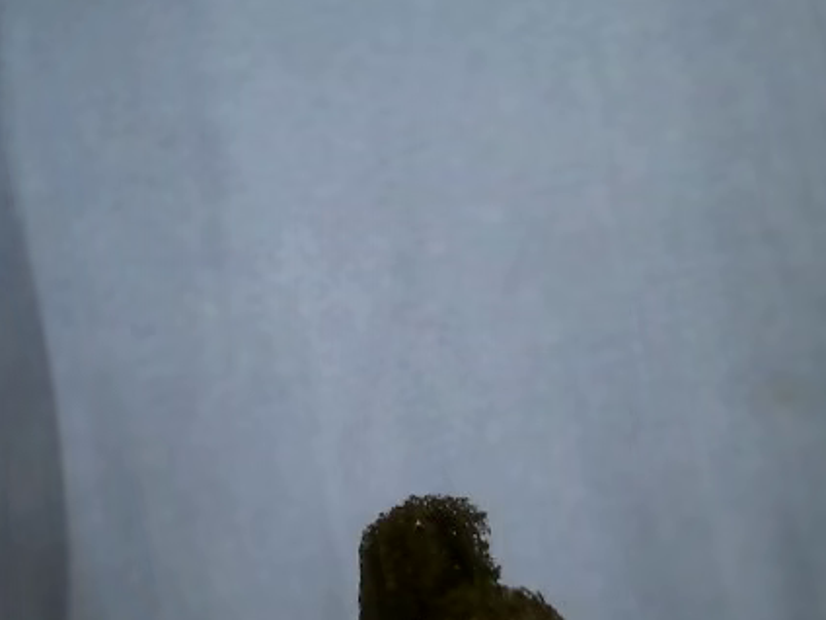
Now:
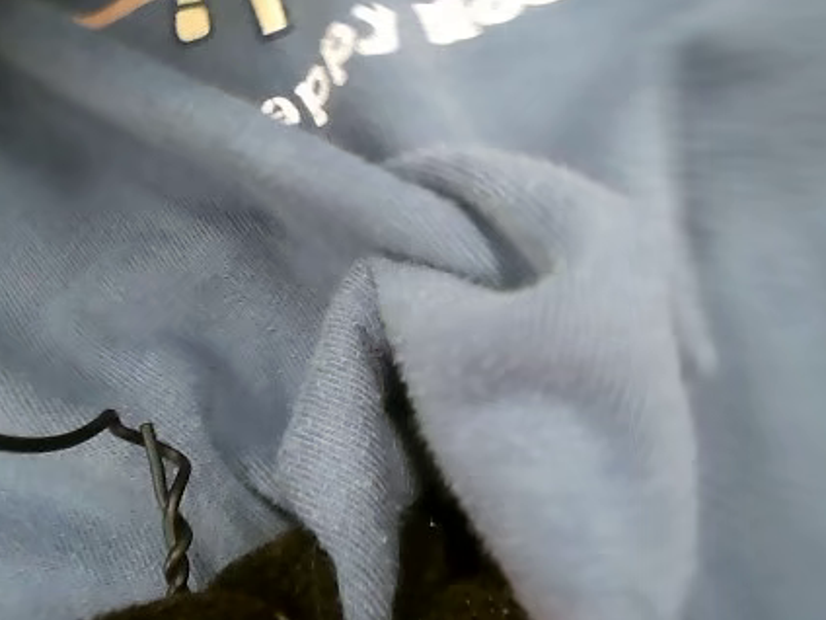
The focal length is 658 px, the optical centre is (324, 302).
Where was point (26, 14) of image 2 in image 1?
out of view
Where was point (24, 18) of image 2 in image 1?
out of view
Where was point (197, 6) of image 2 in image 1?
out of view
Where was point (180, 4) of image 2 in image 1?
out of view
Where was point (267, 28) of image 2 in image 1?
out of view
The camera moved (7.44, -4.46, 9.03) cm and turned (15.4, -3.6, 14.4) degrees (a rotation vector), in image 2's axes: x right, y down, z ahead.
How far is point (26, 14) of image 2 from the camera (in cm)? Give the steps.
Same point in image 1: out of view, so can't triangulate
Depth by eye ≈ 14.7 cm
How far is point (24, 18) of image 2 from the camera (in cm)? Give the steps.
Same point in image 1: out of view, so can't triangulate
Depth by eye ≈ 14.7 cm
